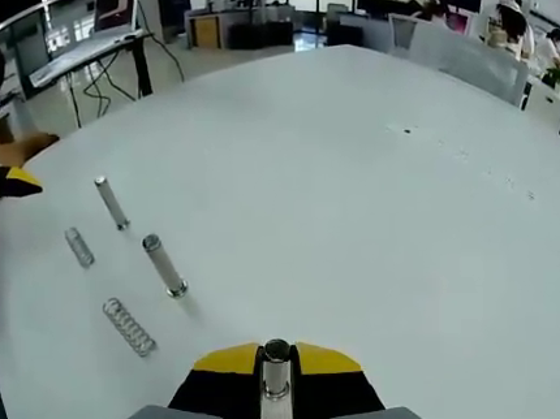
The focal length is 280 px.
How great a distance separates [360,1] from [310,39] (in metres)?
1.045

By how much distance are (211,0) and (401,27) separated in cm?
355.2

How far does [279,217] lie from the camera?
0.247 meters

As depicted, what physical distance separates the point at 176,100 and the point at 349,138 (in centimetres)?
34.5

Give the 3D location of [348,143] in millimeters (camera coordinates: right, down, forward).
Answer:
(89, -86, 346)

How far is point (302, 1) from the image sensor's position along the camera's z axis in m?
3.801

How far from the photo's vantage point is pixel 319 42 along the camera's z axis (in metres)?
3.631

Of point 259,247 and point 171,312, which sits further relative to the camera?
point 259,247

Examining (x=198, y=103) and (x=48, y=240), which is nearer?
(x=48, y=240)

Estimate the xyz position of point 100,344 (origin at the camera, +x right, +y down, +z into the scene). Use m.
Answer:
(-0.132, 0.098, 0.154)

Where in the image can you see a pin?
(275,372)

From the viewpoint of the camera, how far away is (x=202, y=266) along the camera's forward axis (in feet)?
0.686

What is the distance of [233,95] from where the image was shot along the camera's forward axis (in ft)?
1.584

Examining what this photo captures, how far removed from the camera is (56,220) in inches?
9.91

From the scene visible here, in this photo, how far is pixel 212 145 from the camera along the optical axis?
34.7 cm

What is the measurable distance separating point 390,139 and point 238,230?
9.98 inches

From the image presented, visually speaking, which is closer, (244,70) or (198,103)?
(198,103)

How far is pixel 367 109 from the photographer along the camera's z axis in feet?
1.421
